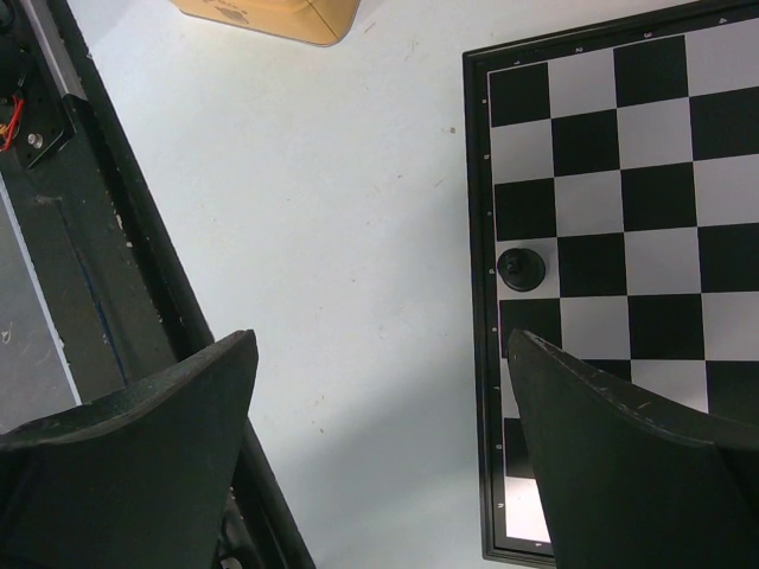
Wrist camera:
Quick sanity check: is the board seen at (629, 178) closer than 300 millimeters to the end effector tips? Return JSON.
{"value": true}
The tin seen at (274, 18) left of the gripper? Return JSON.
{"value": true}
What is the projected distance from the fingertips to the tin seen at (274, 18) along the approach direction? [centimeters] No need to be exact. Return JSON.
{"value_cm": 28}
